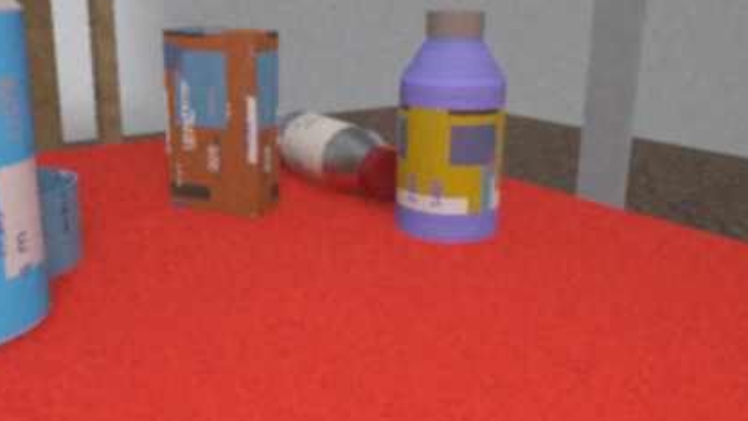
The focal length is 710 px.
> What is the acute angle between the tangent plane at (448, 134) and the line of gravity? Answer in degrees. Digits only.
0
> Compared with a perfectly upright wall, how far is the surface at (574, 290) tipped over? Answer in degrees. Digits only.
90
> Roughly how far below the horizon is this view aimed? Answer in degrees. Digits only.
17
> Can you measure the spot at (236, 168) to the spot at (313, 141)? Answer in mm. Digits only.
71
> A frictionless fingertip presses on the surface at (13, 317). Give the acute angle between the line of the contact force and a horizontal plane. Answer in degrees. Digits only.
0
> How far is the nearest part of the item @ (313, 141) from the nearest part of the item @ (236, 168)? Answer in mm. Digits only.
33
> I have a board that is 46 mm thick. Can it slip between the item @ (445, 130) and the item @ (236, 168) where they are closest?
Yep.
